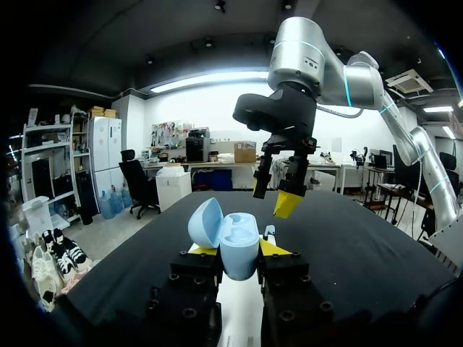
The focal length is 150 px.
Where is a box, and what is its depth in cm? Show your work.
Position in the image: (244, 148)
Edge pixels: (234, 152), (255, 152)
Span in pixels = 255 − 234 = 21 px
True span ≈ 33.9 cm
Depth = focal length × true span ÷ span in pixels = 150 × 33.9 ÷ 21 = 242.1 cm
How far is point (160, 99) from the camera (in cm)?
299.5
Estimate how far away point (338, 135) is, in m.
2.679
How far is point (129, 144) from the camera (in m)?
2.687
